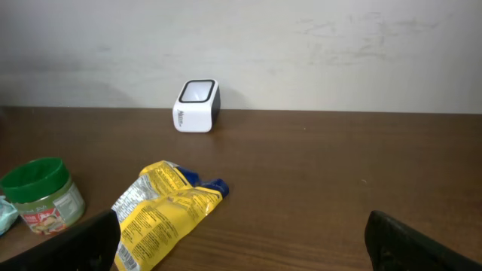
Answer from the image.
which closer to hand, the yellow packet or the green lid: the yellow packet
